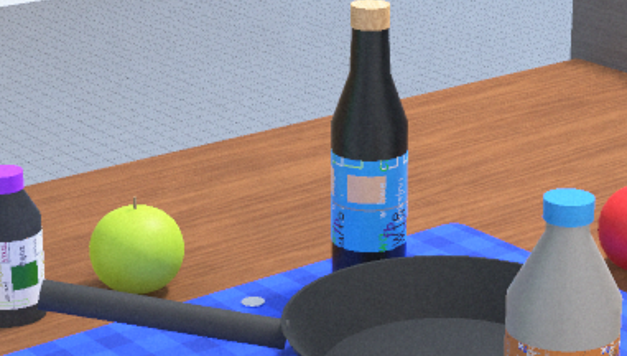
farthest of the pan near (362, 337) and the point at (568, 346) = The pan near (362, 337)
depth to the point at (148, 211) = 1.4 metres
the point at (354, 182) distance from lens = 1.3 metres
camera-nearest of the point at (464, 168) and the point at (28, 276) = The point at (28, 276)
